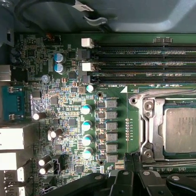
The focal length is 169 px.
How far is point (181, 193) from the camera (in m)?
0.10
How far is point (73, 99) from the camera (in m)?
0.16
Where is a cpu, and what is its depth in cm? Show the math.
Pixel: (186, 129)
Edges: (183, 108), (183, 152)
Apparent size = 152 - 108 = 44 px
Actual size ≈ 4.3 cm
Distance from the camera = focal length · actual size / apparent size = 169 · 4.3 / 44 = 16.5 cm
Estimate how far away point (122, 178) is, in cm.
10.3
